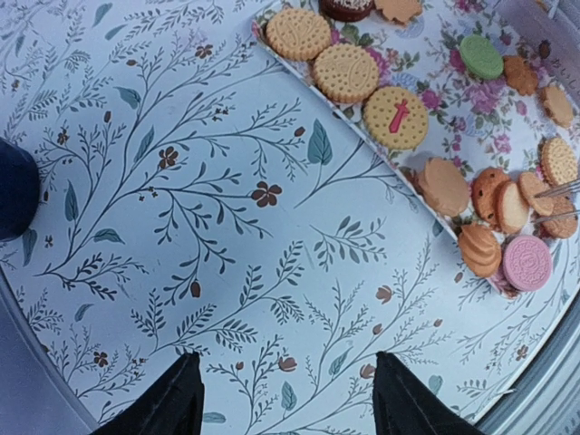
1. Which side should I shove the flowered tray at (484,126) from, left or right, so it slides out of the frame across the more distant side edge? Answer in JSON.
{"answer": "right"}
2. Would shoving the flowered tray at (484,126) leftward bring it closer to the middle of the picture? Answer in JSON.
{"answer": "yes"}
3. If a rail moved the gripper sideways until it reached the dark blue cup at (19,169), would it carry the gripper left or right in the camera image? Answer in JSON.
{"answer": "left"}
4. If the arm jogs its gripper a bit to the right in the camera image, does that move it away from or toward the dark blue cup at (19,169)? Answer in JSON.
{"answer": "away from"}
